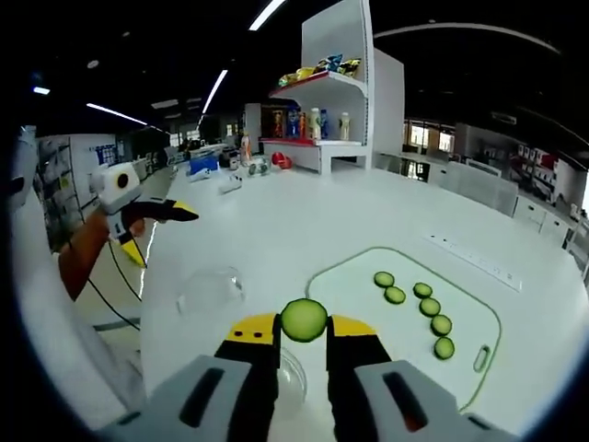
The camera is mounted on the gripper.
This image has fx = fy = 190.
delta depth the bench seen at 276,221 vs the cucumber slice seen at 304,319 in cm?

~35.9 centimetres

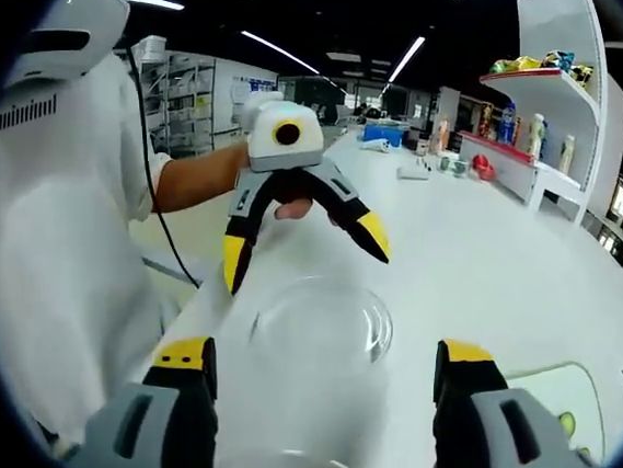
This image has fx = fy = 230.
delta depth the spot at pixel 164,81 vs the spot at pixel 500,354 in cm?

~291.6 centimetres

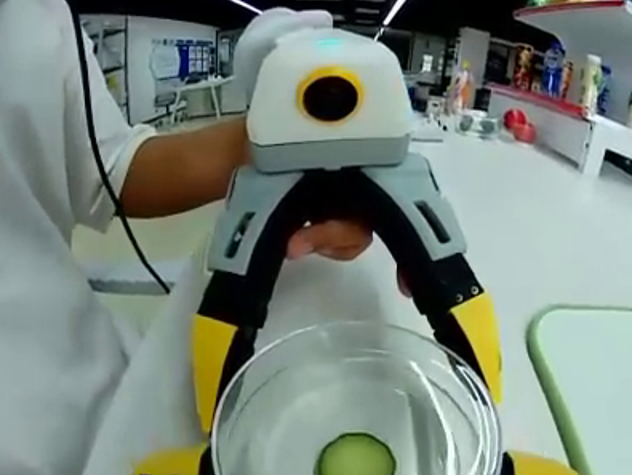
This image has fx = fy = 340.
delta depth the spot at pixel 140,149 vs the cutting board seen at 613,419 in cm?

~19.6 centimetres

